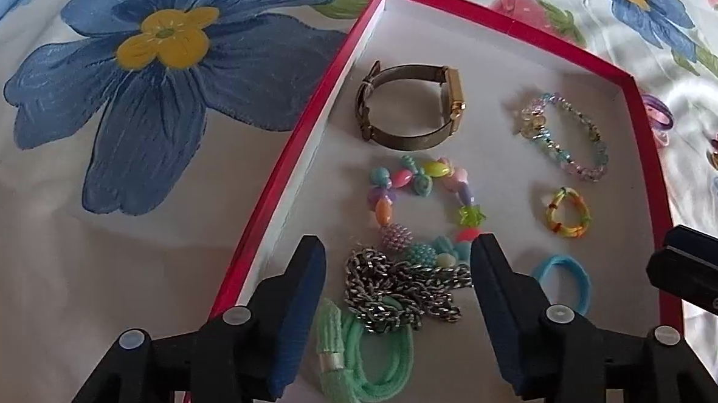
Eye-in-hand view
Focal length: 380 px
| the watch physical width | 5.8 cm. |
